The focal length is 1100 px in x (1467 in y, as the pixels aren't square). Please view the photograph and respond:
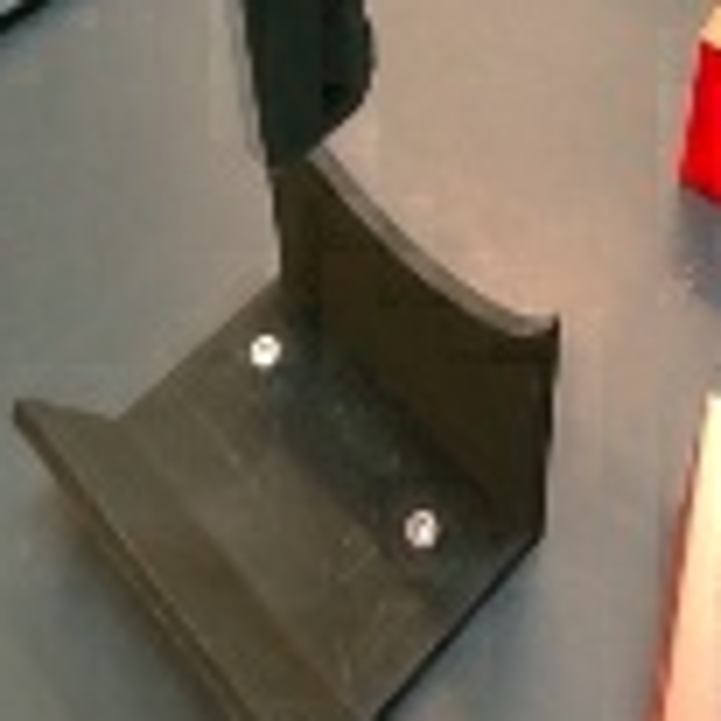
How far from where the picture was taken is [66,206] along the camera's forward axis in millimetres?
428

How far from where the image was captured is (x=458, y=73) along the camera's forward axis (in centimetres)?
45.2

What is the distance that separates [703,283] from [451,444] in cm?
11.0

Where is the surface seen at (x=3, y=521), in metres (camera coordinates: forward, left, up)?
(0.357, 0.113, -0.039)

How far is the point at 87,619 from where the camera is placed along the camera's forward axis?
0.336m

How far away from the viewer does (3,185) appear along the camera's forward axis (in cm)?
43.6

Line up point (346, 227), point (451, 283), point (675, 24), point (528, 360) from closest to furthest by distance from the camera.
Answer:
1. point (528, 360)
2. point (451, 283)
3. point (346, 227)
4. point (675, 24)

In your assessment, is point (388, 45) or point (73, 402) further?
point (388, 45)

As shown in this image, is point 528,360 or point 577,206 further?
point 577,206

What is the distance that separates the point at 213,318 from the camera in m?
0.394

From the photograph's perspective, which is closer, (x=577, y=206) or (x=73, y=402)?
(x=73, y=402)

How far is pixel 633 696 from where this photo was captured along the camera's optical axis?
30.8cm

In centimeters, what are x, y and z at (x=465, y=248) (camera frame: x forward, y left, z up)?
(40.3, -3.9, 3.0)

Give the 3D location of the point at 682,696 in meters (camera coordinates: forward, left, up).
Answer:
(0.264, -0.081, -0.063)

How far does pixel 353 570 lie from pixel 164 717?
64 millimetres

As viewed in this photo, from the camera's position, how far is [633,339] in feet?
1.233

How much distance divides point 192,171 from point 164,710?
0.173m

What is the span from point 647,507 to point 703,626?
70 mm

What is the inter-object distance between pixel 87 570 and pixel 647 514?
176 mm

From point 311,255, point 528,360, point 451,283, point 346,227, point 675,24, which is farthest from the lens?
point 675,24

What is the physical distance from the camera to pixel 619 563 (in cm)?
33.1

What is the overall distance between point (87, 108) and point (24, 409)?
0.492 ft

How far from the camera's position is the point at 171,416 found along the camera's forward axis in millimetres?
365
